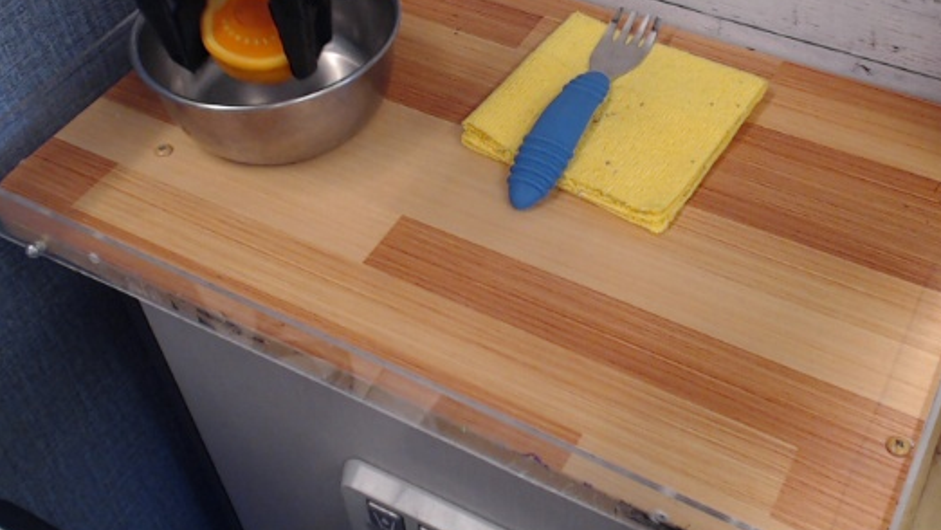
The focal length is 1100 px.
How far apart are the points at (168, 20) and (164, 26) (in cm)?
0.4
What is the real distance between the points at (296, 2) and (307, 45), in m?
0.022
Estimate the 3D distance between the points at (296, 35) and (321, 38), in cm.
2.9
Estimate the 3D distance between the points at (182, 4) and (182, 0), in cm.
0.3
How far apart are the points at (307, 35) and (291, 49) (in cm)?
1.2
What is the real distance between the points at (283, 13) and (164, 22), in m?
0.054
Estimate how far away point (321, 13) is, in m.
0.459
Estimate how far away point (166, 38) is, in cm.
45.3
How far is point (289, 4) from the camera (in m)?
0.427
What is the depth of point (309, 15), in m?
0.431
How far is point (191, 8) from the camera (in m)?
0.461
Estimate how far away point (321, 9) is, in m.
0.457
